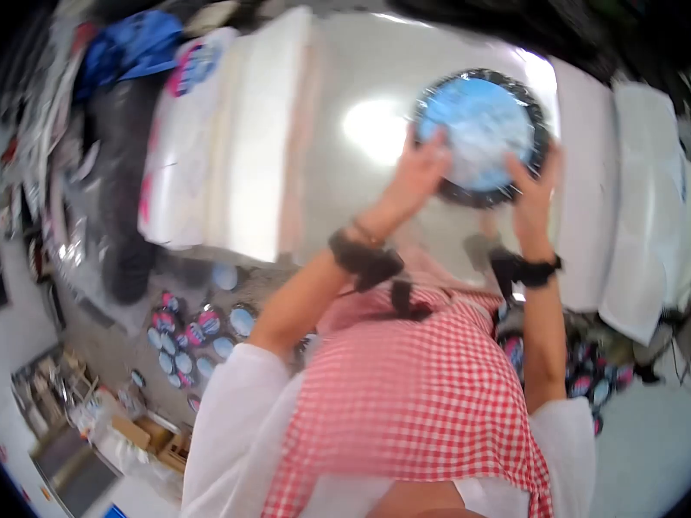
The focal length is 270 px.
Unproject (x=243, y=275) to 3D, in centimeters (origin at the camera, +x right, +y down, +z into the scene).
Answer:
(-48.1, 7.5, 119.4)

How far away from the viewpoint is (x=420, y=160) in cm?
31.0

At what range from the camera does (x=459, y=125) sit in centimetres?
29.0

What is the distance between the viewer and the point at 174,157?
1.232ft

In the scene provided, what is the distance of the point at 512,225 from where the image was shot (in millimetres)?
295

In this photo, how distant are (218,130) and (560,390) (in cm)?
68.1

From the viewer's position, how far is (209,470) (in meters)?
0.128

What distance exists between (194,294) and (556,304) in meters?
0.860

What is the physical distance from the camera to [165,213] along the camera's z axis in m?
0.396

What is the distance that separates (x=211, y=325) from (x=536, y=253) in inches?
56.30

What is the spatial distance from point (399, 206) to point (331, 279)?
117mm

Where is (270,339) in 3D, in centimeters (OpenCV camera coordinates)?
(-9.0, 9.6, 30.0)

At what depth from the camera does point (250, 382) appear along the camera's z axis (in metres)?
0.220

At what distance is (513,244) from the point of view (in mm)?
300

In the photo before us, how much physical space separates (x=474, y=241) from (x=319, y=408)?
365mm

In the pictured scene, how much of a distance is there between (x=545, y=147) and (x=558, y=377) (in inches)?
11.54

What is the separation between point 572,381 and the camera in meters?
0.948

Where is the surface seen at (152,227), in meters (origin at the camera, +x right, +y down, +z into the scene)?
(-0.370, -0.062, 0.410)
